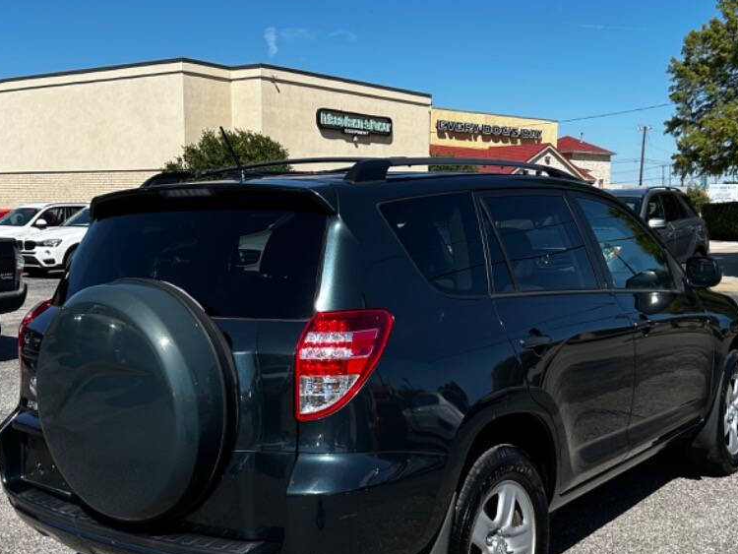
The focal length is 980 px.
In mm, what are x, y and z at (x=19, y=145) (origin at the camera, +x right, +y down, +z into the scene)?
(-14309, -5376, 40722)

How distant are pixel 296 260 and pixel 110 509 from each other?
1.04 m

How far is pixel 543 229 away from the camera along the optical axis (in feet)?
14.1

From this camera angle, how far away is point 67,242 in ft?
68.5

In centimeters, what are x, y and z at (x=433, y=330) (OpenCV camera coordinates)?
(22, 18, 331)

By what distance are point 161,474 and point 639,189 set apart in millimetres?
13861

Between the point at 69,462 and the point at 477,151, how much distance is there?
6093cm

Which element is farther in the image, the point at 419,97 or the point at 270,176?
the point at 419,97

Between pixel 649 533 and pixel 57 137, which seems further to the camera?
pixel 57 137

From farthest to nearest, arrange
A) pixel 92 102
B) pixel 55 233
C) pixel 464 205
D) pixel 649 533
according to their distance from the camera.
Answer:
1. pixel 92 102
2. pixel 55 233
3. pixel 649 533
4. pixel 464 205

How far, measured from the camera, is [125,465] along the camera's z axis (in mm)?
3182

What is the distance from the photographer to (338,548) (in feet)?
9.73

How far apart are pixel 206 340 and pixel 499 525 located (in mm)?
1307

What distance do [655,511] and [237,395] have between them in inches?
118

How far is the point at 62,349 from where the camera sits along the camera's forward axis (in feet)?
11.0

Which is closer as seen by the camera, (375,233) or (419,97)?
(375,233)

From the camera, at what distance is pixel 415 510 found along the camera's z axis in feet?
10.3

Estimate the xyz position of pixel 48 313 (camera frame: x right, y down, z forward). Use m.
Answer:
(-1.28, 0.15, 3.95)

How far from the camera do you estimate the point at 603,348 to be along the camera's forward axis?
4.26 metres

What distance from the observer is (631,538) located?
4777 mm

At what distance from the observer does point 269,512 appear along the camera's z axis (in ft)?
9.91

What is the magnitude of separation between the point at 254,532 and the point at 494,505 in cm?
97

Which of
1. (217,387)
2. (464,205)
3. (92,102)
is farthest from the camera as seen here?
(92,102)
